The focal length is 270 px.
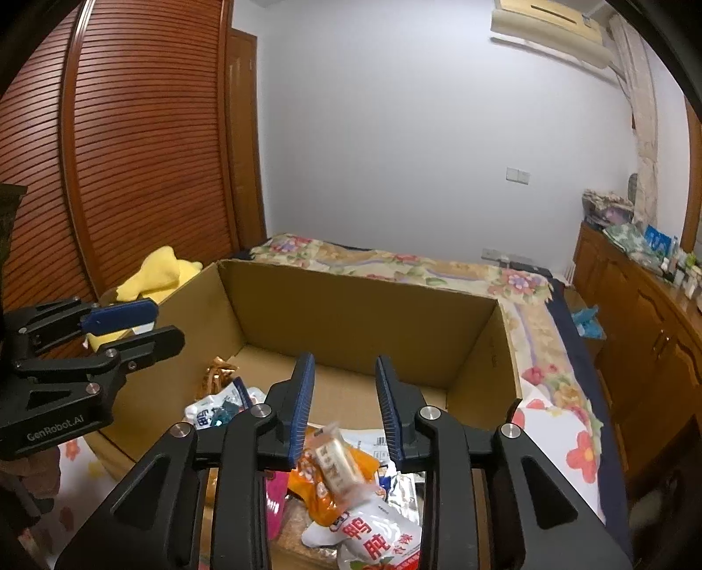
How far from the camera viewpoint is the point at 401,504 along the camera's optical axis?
0.149 metres

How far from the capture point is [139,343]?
0.366ft

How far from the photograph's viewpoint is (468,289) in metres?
0.992

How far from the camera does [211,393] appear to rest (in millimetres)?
256

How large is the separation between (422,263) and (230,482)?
3.885 ft

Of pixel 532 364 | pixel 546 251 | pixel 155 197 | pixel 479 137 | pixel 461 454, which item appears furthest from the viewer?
pixel 546 251

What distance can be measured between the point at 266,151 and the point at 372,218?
102.7cm

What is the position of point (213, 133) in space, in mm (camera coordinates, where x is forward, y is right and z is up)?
(895, -543, 655)

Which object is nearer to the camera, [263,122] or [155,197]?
[155,197]

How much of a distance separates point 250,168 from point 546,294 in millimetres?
2084

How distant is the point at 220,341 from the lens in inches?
11.78

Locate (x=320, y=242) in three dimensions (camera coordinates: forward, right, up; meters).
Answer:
(1.321, -0.119, 0.236)

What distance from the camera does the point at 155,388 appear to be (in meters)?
0.206

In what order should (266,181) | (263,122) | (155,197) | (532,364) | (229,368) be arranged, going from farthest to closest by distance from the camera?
1. (266,181)
2. (263,122)
3. (155,197)
4. (532,364)
5. (229,368)

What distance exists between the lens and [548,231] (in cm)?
147.8

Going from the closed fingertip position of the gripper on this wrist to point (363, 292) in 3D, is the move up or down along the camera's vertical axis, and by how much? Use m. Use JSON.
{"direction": "up", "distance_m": 0.034}

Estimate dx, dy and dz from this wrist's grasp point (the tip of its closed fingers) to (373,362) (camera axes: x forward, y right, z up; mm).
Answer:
(157, 31, -42)

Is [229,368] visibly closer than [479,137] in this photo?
Yes

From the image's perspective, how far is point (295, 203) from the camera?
208.9 centimetres

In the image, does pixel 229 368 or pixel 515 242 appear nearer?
pixel 229 368

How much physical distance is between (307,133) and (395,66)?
0.812 meters

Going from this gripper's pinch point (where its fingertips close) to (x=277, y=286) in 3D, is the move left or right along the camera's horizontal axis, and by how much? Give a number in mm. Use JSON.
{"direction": "left", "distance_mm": 71}

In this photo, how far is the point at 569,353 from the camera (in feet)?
2.105

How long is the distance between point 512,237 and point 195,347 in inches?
77.36

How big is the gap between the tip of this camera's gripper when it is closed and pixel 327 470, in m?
0.095

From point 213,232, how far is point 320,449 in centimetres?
109.1

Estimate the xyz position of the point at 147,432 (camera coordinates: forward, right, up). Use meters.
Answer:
(0.186, -0.195, -0.141)
